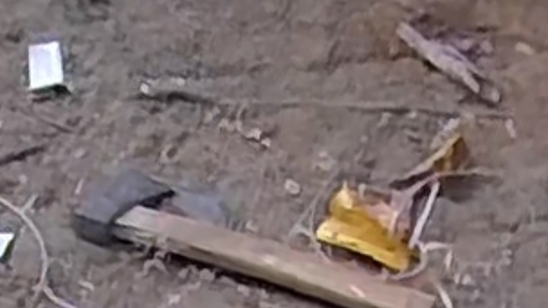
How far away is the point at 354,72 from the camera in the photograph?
1060 millimetres

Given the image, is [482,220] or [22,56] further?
[22,56]

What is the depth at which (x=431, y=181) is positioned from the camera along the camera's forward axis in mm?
920

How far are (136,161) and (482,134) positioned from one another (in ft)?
0.977

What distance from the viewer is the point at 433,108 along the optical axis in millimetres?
1012

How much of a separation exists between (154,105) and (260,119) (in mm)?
93

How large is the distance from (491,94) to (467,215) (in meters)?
0.166

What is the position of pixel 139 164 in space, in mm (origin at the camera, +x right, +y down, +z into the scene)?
(-109, 9, 933)

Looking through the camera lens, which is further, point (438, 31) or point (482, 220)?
point (438, 31)

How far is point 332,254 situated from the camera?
84.1 centimetres

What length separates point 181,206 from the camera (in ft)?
2.929

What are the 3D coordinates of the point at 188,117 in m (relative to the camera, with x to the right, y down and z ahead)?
(-0.073, -0.031, 0.991)

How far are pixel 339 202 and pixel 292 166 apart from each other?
0.069 metres

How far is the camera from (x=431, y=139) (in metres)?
0.978

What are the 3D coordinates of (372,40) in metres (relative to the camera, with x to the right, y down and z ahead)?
(0.095, -0.109, 1.116)

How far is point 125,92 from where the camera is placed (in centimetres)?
101.5

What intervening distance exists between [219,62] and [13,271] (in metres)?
0.337

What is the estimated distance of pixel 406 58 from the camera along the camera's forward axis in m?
1.073

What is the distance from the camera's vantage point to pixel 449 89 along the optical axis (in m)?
1.034

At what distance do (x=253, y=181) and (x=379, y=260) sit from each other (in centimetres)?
13.4
